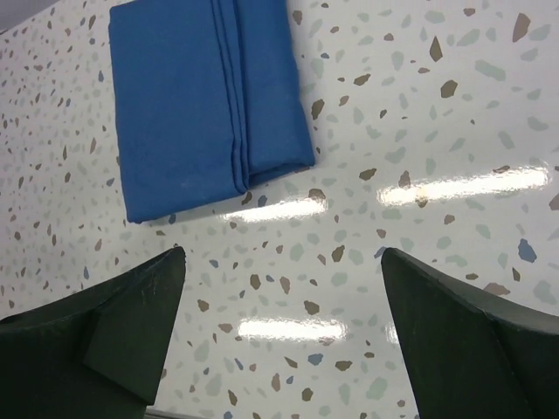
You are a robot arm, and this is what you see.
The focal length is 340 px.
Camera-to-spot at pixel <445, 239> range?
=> 33.4 centimeters.
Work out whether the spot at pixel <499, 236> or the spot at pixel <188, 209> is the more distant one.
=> The spot at pixel <188, 209>.
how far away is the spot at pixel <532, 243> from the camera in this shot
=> 30.4 centimeters.
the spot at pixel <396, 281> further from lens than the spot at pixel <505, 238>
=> Nope.
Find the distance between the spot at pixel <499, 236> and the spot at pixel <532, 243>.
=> 2.6 centimeters.
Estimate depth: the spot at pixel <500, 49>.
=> 32.5 centimeters.
